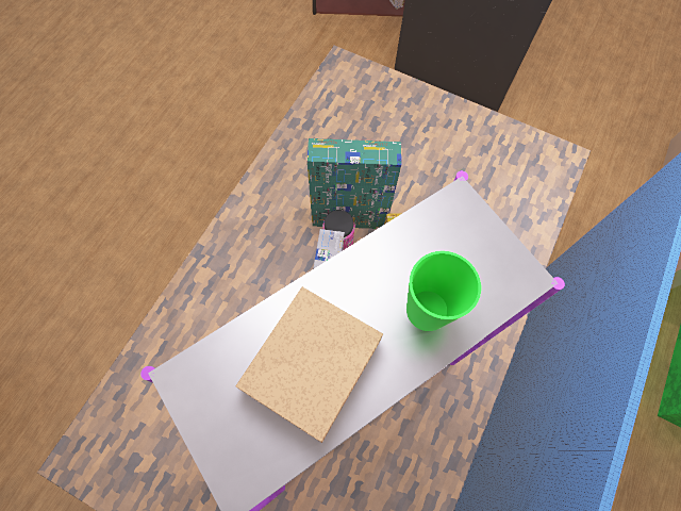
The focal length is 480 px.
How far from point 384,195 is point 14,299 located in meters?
1.676

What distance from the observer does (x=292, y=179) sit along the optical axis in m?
1.320

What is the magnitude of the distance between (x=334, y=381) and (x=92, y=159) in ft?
6.883

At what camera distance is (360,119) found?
1.399 metres

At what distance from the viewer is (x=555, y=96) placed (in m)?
2.380

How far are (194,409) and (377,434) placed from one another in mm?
630

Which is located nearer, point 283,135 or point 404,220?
point 404,220

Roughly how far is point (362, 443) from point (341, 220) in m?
0.507

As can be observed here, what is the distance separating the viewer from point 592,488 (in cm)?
91.5

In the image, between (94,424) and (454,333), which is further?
(94,424)

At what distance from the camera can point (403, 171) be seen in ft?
4.381

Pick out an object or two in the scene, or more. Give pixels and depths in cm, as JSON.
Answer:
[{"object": "cup", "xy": [442, 290], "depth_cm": 58.2}, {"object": "box", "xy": [352, 179], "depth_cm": 104.2}]

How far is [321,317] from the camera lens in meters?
0.550

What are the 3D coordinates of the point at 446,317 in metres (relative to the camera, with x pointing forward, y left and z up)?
(0.487, -0.107, -0.063)

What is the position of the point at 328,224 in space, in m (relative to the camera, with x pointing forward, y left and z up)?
(1.141, 0.029, 0.074)

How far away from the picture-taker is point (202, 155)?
7.265 ft

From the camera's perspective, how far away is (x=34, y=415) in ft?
5.836
